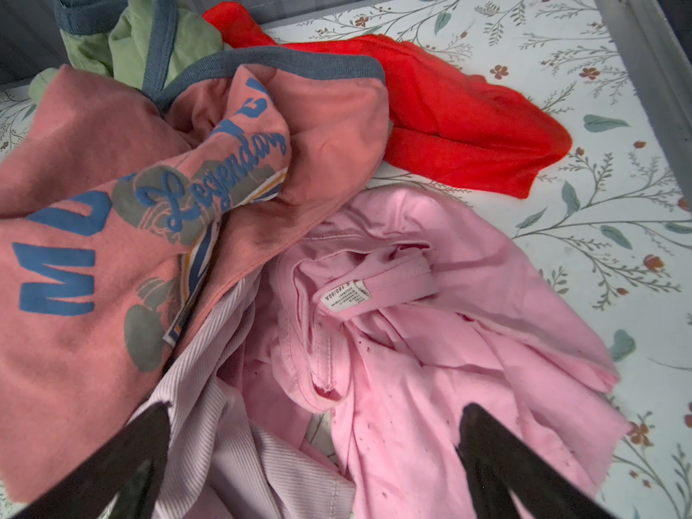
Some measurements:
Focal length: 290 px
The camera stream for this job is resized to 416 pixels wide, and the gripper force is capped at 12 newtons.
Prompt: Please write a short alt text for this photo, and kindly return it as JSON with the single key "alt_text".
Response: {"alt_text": "A pile of crumpled clothes in pink, red, green and lilac, seen from above with dark gripper fingers at the bottom edge."}

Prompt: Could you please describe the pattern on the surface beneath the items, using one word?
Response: Floral

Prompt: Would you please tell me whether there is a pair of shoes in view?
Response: No, there are no shoes in view.

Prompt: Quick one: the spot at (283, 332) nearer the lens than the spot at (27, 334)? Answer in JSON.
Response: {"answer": false}

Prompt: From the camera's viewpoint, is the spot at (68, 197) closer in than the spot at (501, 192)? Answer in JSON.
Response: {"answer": true}

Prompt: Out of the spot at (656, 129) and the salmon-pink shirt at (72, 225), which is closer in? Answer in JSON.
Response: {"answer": "salmon-pink shirt at (72, 225)"}

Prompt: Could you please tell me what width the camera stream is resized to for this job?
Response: The camera stream is resized to 416 pixels wide.

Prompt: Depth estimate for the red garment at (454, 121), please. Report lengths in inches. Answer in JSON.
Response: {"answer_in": 10.0}

